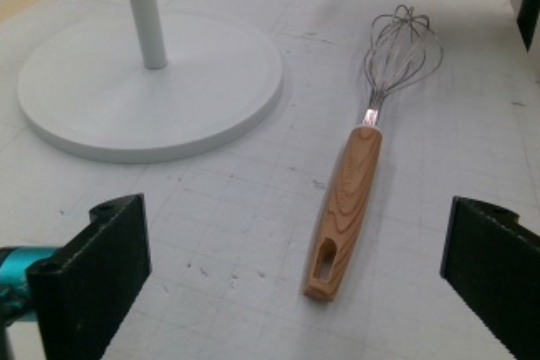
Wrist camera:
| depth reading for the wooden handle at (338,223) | 19.1 centimeters |
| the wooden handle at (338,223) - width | 2.2 centimeters |
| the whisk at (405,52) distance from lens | 35.4 centimeters |
